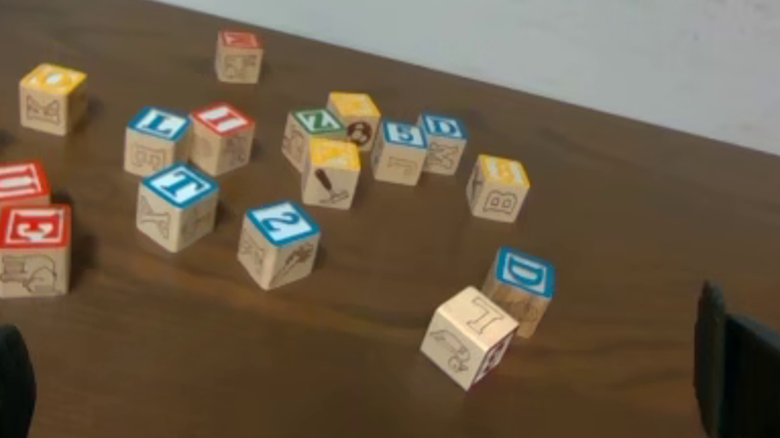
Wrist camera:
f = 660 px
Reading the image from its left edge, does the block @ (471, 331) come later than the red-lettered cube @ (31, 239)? yes
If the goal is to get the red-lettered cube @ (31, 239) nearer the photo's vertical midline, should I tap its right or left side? left
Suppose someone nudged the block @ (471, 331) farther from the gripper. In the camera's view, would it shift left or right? right
